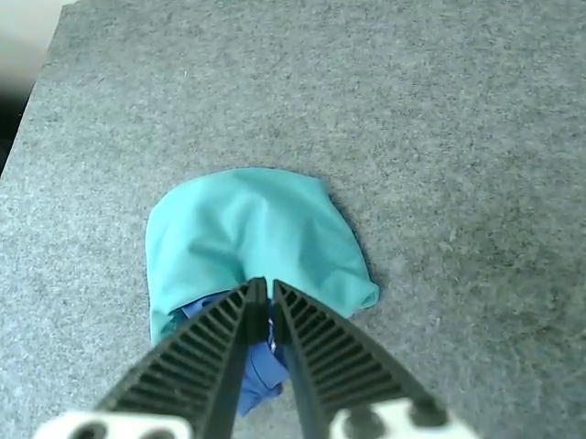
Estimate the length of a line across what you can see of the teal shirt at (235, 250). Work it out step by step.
Actual size ≈ 15.9 cm
Edge pixels: (147, 263), (353, 234)
Size in the image = √((353 − 147)² + (263 − 234)²) = 208 px
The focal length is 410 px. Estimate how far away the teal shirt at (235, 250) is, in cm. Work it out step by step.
Depth = focal length × actual size / size in the image = 410 × 15.9 / 208 = 31.3 cm
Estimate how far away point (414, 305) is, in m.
0.317
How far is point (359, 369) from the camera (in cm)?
9.1
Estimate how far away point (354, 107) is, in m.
0.386
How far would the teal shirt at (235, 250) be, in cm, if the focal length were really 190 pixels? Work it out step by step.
Depth = focal length × actual size / size in the image = 190 × 15.9 / 208 = 14.5 cm
